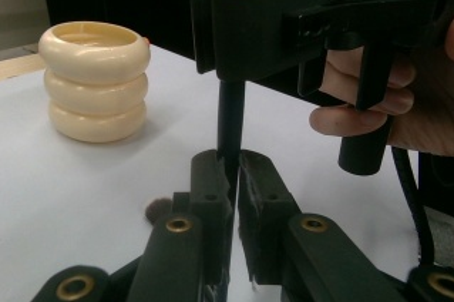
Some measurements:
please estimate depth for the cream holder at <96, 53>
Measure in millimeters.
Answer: Depth: 266 mm.
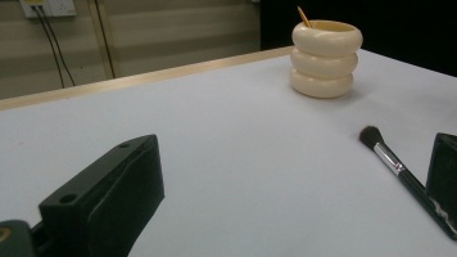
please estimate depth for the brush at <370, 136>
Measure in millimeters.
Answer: Depth: 317 mm.
